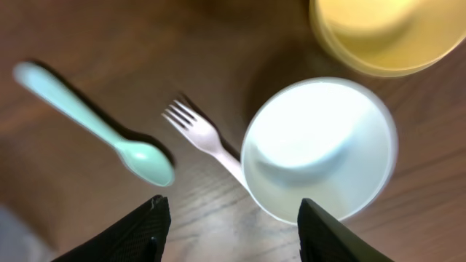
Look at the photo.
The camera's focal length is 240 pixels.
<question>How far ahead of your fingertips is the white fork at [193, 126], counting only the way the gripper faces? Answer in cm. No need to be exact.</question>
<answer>12</answer>
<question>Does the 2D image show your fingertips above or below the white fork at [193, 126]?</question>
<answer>below</answer>
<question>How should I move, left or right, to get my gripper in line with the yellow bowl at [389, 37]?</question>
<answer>right</answer>
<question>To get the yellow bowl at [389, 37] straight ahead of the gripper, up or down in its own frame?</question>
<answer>up</answer>
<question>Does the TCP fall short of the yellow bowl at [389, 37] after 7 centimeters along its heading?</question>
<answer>yes</answer>
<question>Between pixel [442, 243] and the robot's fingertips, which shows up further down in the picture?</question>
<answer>pixel [442, 243]</answer>
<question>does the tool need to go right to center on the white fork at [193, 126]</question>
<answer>no</answer>
